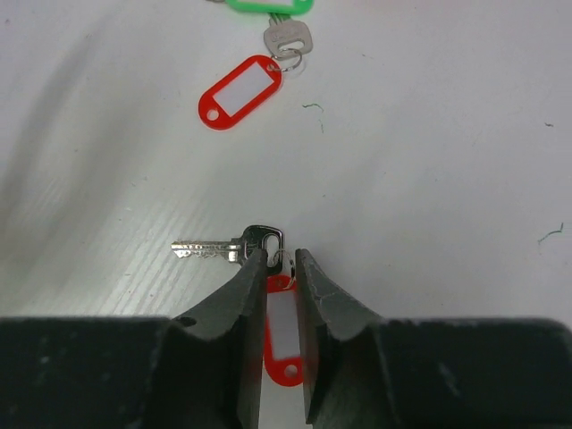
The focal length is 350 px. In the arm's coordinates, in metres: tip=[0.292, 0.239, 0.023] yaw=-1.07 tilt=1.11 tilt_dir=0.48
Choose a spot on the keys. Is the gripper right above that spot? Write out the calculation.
Keys: at (223, 248)
Spot straight below the gripper: (280, 258)
Offset right in the image ≈ -0.027 m
Offset up in the image ≈ 0.005 m
Image right, in the arm's axes = (cos(yaw), sin(yaw)) = (cos(-1.07), sin(-1.07)) = (0.480, -0.877)
Image up, in the arm's axes = (-sin(yaw), cos(yaw)) = (0.877, 0.480)
Move = offset right · image right + offset up · image up = -0.027 · (0.480, -0.877) + 0.005 · (0.877, 0.480) = (-0.009, 0.026) m
Target = tip + move = (0.292, 0.239) + (-0.009, 0.026) = (0.283, 0.265) m
Distance to move = √((-0.009)² + 0.026²) = 0.028 m
Lined up (within 0.02 m)? 0.028 ≥ 0.02, so no
